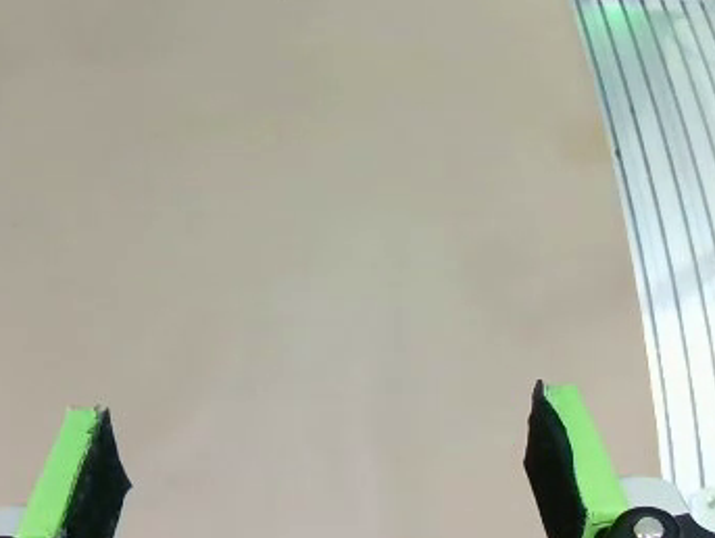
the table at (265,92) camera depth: 61.8 centimeters
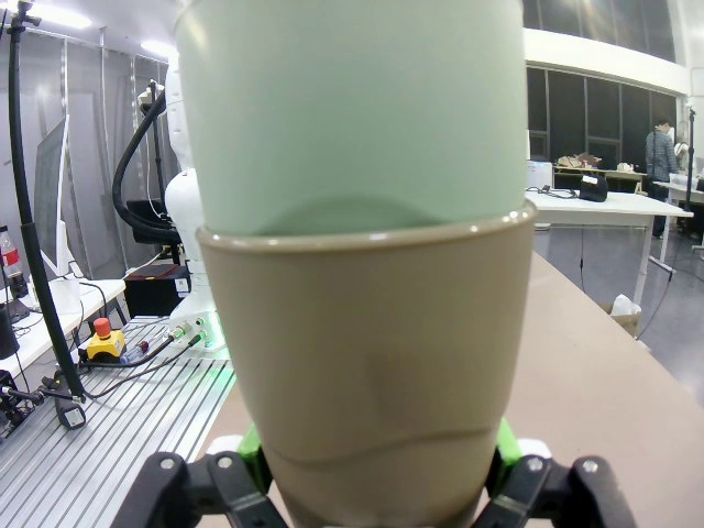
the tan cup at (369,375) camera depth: 6.5 centimeters
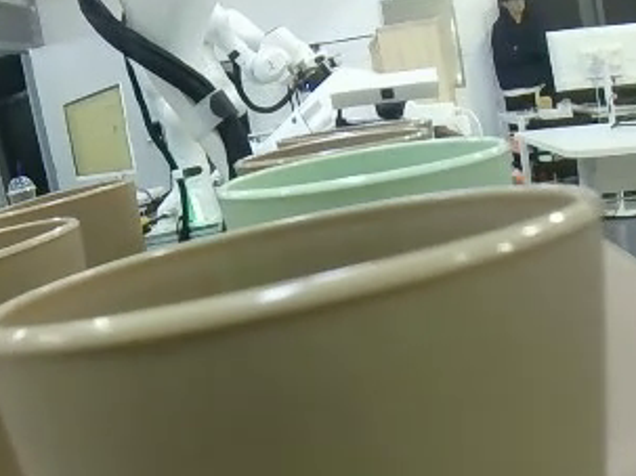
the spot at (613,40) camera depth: 488.6 centimeters
